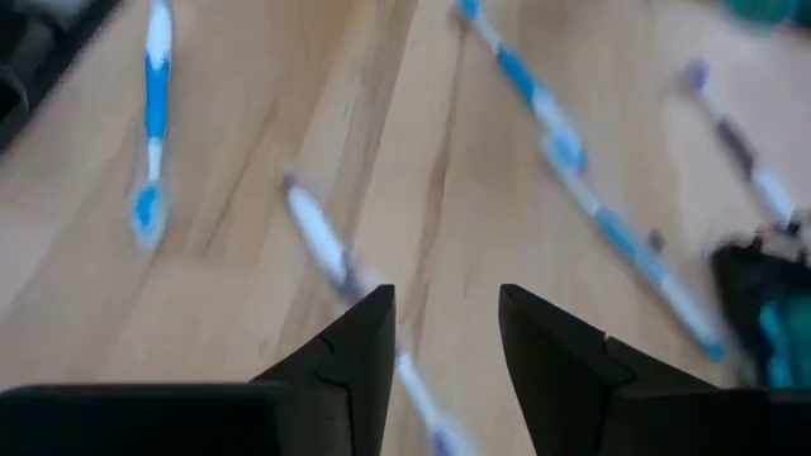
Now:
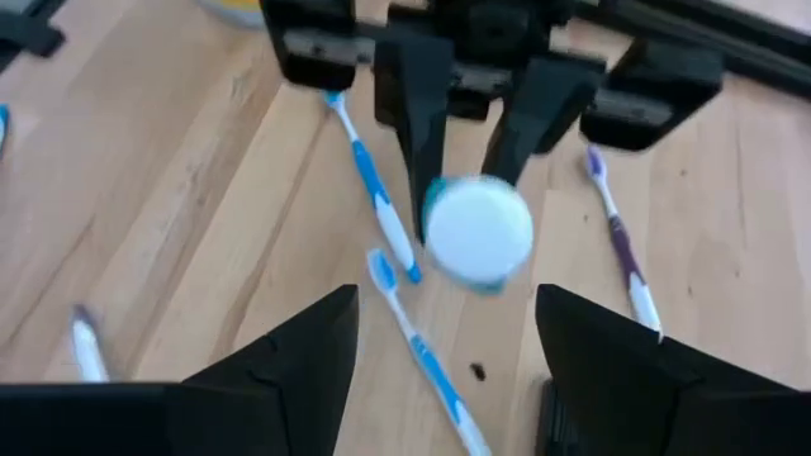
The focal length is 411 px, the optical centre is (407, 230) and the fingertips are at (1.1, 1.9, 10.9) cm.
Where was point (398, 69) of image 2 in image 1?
out of view
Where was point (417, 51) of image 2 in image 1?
out of view
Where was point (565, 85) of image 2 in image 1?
out of view
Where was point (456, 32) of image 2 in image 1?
out of view
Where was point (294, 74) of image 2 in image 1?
out of view
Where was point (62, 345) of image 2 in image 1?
[278, 213]
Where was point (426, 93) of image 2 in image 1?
out of view
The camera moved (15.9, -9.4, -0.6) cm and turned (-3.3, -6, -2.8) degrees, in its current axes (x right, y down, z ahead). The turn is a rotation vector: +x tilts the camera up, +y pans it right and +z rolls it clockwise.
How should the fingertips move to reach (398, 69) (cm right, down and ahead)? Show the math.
Match in image 1: out of view, so can't triangulate
Depth ≈ 15.8 cm
Right of the camera = (x - centre x) · depth / focal length = (398 - 407) · 15.8 / 411 = -0.3 cm
Down from the camera = (y - centre y) · depth / focal length = (69 - 230) · 15.8 / 411 = -6.2 cm
From the fingertips = (right, down, depth) - fingertips = (-0.3, -6.2, 15.8) - (1.1, 1.9, 10.9) = (-1.4, -8.1, 4.9) cm
Between the fingers? no
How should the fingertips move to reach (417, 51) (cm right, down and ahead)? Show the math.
Match in image 1: out of view, so can't triangulate
Depth ≈ 15.3 cm
Right of the camera = (x - centre x) · depth / focal length = (417 - 407) · 15.3 / 411 = 0.4 cm
Down from the camera = (y - centre y) · depth / focal length = (51 - 230) · 15.3 / 411 = -6.7 cm
From the fingertips = (right, down, depth) - fingertips = (0.4, -6.7, 15.3) - (1.1, 1.9, 10.9) = (-0.7, -8.6, 4.4) cm
Between the fingers? no
